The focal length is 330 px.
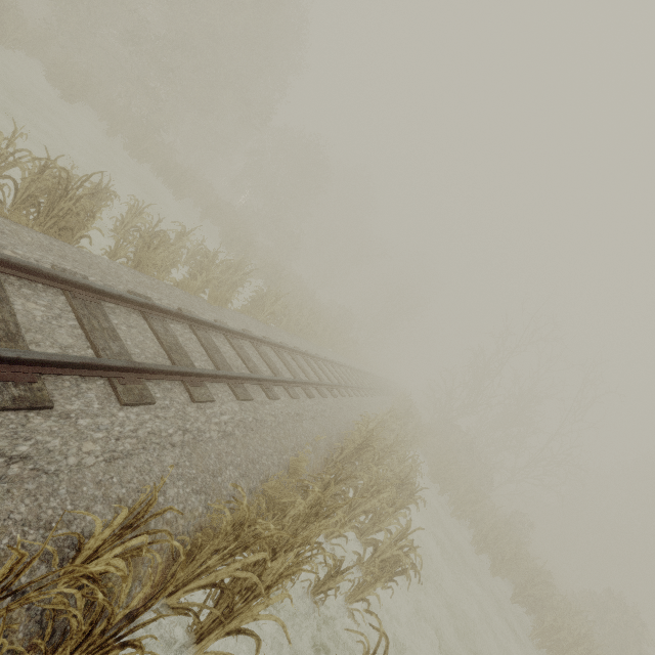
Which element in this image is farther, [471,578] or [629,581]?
[629,581]

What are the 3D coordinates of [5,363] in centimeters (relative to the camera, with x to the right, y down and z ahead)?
(-293, 33, 298)

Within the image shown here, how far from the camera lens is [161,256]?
25.5 ft

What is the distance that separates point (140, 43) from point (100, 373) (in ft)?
66.4

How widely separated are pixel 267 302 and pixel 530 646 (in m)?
15.6

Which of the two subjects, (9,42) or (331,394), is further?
(9,42)

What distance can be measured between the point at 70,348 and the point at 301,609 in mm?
5146

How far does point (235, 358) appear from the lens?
7441 millimetres

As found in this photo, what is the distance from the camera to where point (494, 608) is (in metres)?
11.8

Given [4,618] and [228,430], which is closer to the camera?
[4,618]

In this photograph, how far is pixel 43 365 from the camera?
3.27m

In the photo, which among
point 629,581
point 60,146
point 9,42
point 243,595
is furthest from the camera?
point 629,581

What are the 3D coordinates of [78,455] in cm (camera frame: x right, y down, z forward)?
(-237, 122, 311)

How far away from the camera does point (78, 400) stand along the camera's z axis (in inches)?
135

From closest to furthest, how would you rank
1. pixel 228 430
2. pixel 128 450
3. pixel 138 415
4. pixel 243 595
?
1. pixel 243 595
2. pixel 128 450
3. pixel 138 415
4. pixel 228 430

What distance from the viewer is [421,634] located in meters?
7.25

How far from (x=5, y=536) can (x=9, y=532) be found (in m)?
0.03

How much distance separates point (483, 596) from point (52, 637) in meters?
14.2

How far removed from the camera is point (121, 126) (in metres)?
17.5

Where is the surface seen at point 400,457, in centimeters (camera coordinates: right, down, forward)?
(235, 419, 1052)

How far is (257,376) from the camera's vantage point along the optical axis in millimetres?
7047
